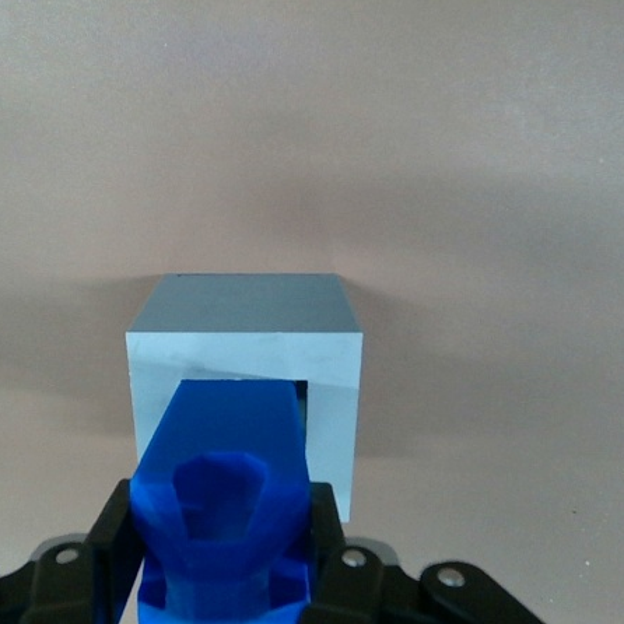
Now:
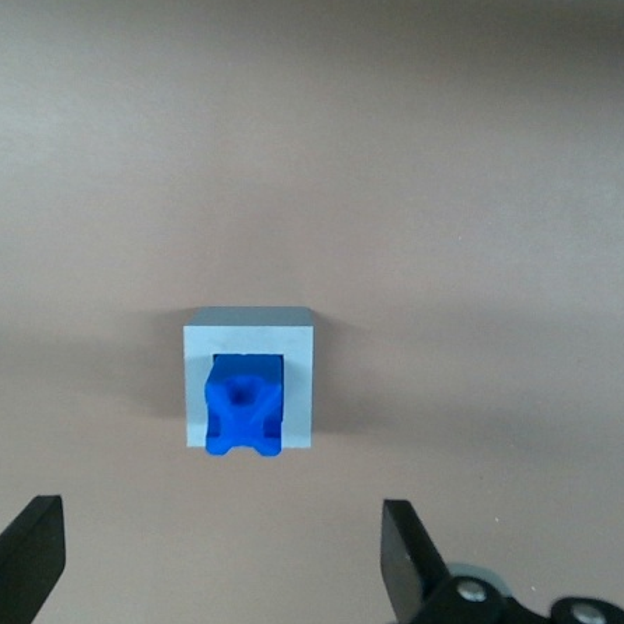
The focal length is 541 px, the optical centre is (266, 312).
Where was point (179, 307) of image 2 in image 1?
[132, 273]
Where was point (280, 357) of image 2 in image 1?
[301, 385]
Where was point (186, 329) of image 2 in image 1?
[132, 338]
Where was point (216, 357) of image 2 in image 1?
[185, 385]
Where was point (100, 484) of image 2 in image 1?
[30, 520]
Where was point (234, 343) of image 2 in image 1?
[217, 360]
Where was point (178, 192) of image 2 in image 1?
[118, 76]
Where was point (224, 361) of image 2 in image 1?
[199, 398]
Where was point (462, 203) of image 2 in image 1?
[611, 101]
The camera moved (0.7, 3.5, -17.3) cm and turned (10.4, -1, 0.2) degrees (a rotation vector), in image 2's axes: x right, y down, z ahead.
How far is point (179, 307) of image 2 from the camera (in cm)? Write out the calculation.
In image 1: (132, 273)
Lens distortion: small
Without the rotation = (132, 273) rotated by (-10.4, 1, -0.2) degrees = (142, 372)
Parallax in y = 372 − 307 = 65 px
Pixels from centre = 372 − 312 = 60 px
Depth = (focal length × move down − pixels from centre × move ahead) ÷ parallax = (541 × 3.5 − 60 × (-17.3)) ÷ 65 = (1893.5 − (-1038)) ÷ 65 = 2931.5 ÷ 65 = 45.1 cm
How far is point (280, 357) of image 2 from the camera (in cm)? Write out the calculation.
In image 1: (301, 385)
Lens distortion: small
Without the rotation = (301, 385) rotated by (-10.4, 1, -0.2) degrees = (313, 489)
Parallax in y = 489 − 357 = 132 px
Pixels from centre = 489 − 312 = 177 px
Depth = (focal length × move down − pixels from centre × move ahead) ÷ parallax = (541 × 3.5 − 177 × (-17.3)) ÷ 132 = (1893.5 − (-3062.1)) ÷ 132 = 4955.6 ÷ 132 = 37.5 cm
